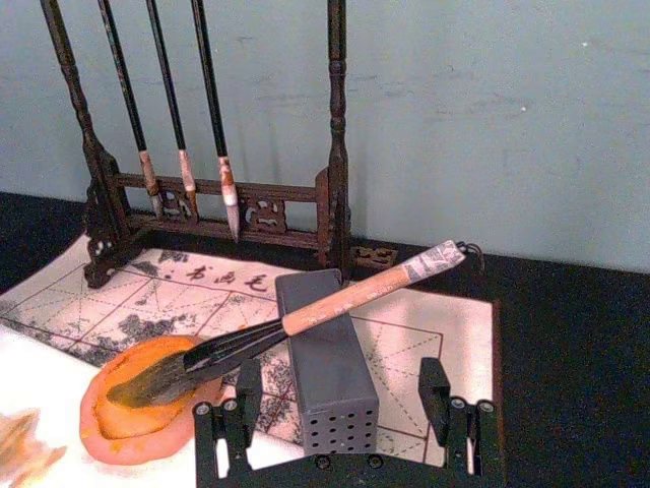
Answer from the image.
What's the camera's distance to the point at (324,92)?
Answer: 41.8 centimeters
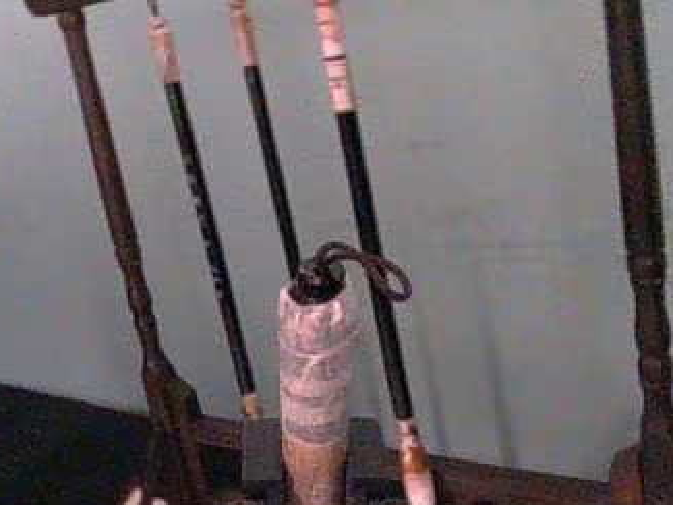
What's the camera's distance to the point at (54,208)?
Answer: 64.9 centimeters
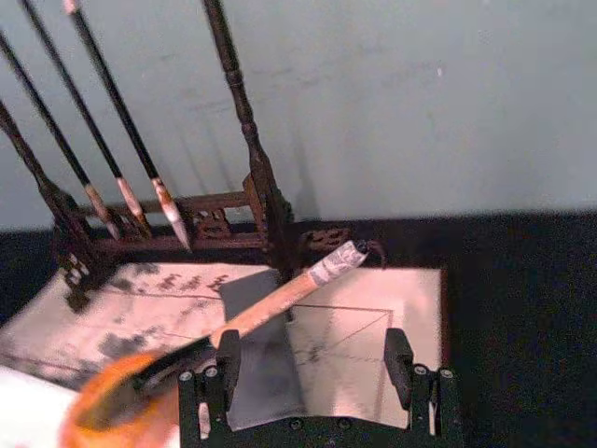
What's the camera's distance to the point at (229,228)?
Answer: 36.1 centimeters
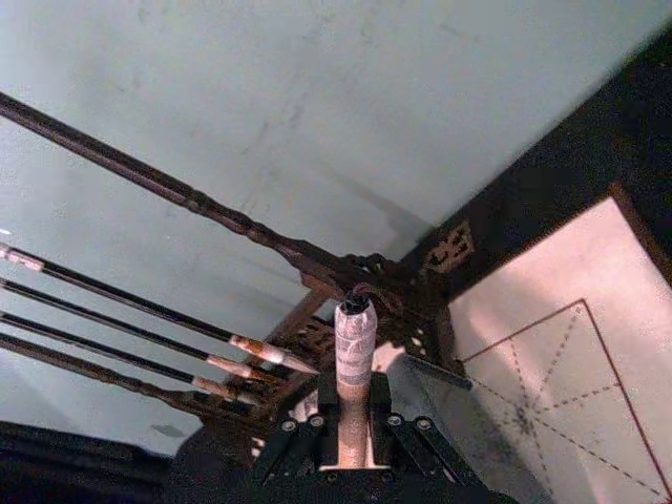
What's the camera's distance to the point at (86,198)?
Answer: 39.8 centimeters
